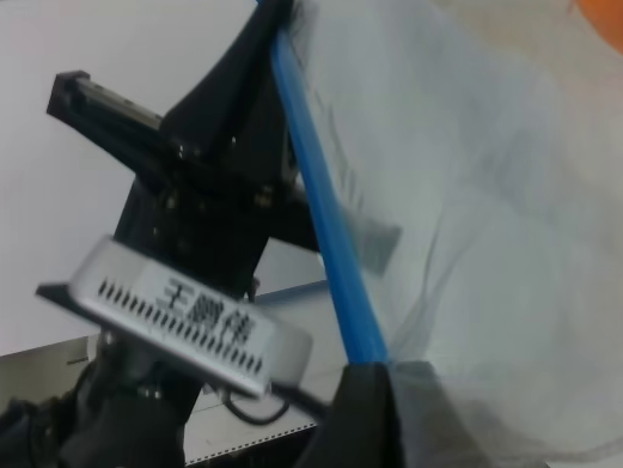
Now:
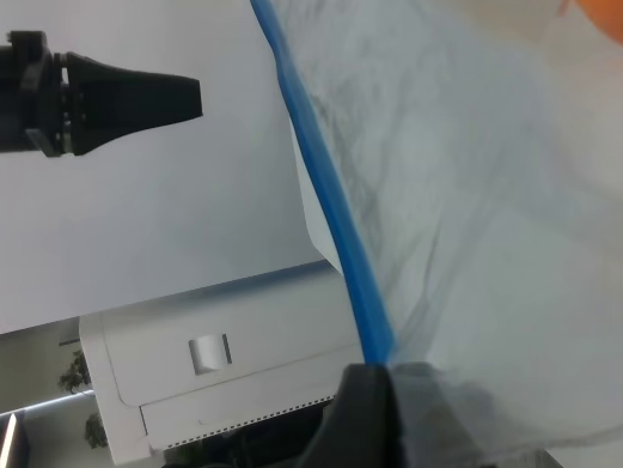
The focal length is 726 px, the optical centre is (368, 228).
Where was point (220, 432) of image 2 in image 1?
[227, 452]
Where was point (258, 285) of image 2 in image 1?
[265, 303]
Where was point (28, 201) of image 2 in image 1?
[36, 222]
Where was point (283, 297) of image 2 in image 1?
[290, 315]
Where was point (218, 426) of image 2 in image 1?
[225, 446]
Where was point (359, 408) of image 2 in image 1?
on the gripper
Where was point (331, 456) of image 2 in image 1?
on the gripper
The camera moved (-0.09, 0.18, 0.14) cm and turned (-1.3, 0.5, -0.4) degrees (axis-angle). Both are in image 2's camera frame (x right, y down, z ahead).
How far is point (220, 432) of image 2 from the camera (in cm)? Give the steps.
Match in image 1: (227, 452)
Lens distortion: small
Corrected for the turn = (227, 452) rotated by (1.3, -0.5, 0.4) degrees = (220, 433)
Shift in y = 433 - 432 = 1 px, too small to triangulate
Estimated depth ≈ 141.5 cm
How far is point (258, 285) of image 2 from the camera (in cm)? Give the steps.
Match in image 1: (265, 303)
Lens distortion: small
Corrected for the turn = (265, 303) rotated by (1.3, -0.5, 0.4) degrees = (258, 286)
Shift in y = 286 - 285 = 1 px, too small to triangulate
Estimated depth ≈ 135.5 cm
